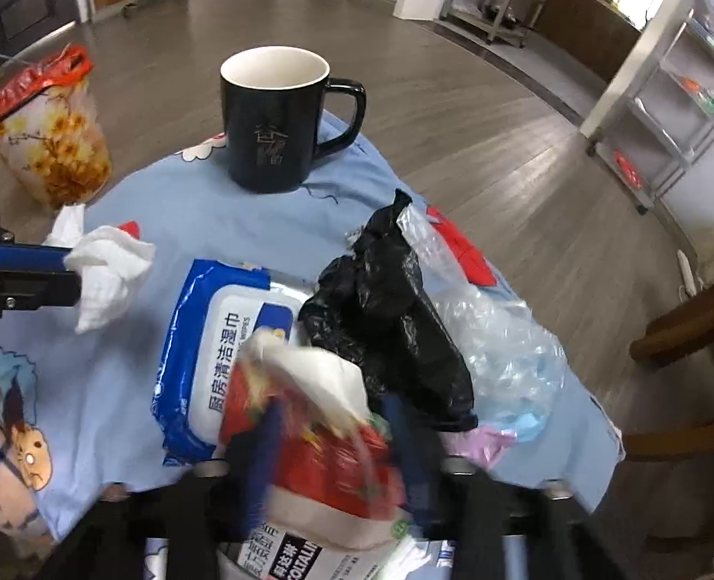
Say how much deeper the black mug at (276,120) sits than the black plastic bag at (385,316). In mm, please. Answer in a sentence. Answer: The black mug at (276,120) sits 63 mm further back.
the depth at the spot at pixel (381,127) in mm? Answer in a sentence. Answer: The camera is 749 mm from the spot at pixel (381,127).
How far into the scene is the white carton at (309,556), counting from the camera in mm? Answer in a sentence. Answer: I'd say 125 mm.
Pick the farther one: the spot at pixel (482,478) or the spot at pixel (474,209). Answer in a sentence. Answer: The spot at pixel (474,209) is more distant.
